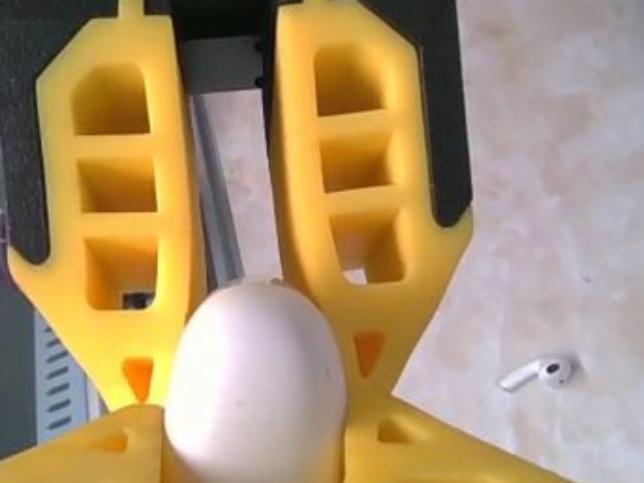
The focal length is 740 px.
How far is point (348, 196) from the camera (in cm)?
10.5
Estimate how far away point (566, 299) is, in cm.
36.0
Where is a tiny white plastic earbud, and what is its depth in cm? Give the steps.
Pixel: (554, 369)
Edges: (506, 376), (572, 368)
Apparent size = √((572 − 506)² + (376 − 368)²) = 66 px
True size ≈ 3.0 cm
Distance from the camera = focal length × true size / apparent size = 740 × 3.0 / 66 = 33.6 cm
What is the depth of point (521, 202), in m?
0.393
